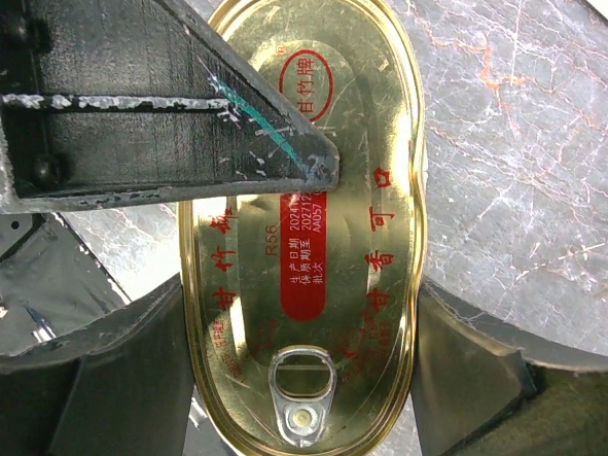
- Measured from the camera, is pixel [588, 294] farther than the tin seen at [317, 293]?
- yes
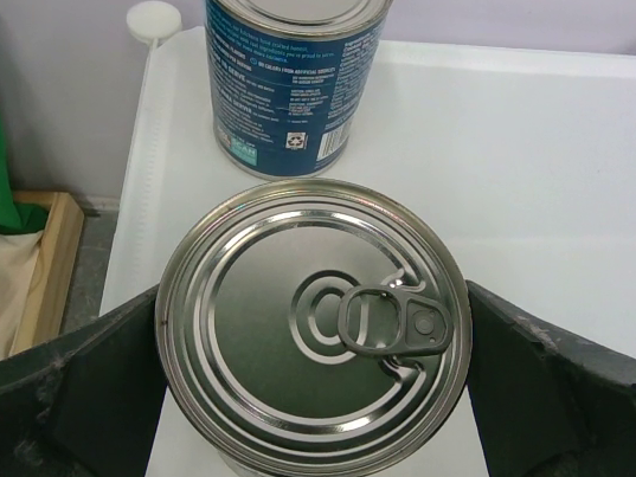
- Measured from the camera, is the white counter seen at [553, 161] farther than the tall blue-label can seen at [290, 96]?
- yes
